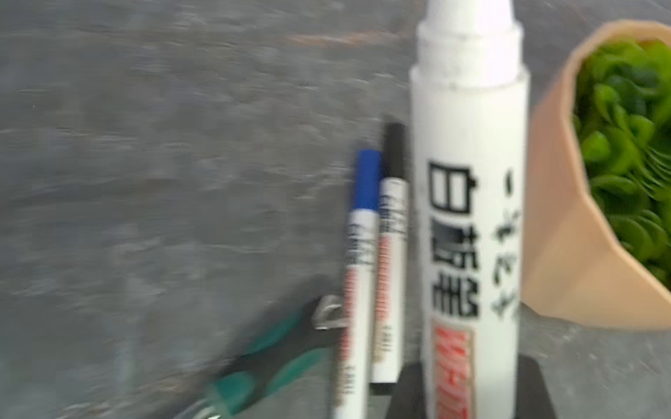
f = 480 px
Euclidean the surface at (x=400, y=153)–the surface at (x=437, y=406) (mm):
232
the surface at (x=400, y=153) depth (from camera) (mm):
296
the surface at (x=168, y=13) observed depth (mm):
304
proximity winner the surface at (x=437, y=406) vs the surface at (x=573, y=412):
surface at (x=437, y=406)
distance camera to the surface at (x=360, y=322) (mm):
259
